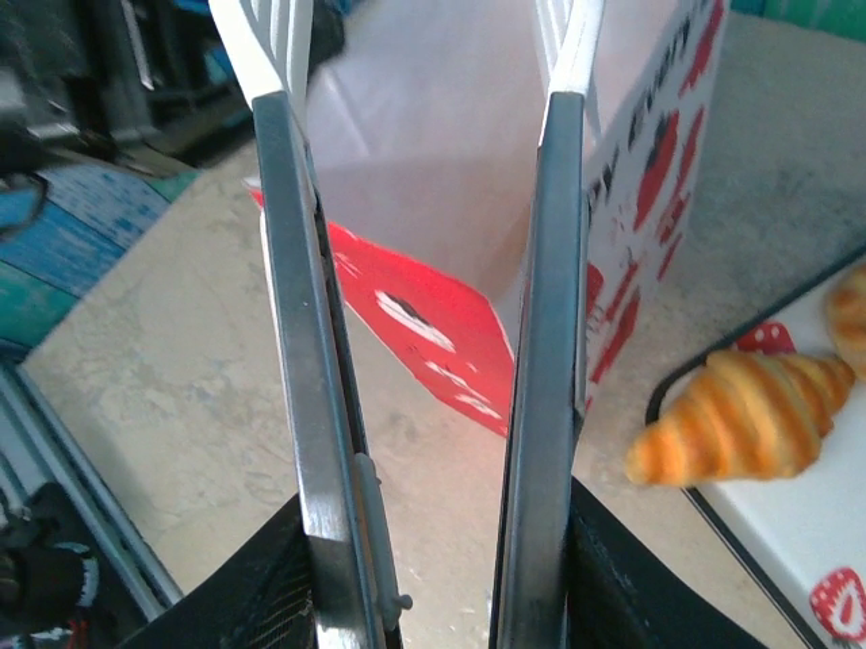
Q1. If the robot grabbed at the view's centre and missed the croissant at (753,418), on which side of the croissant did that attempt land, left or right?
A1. left

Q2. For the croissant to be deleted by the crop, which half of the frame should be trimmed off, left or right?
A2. right

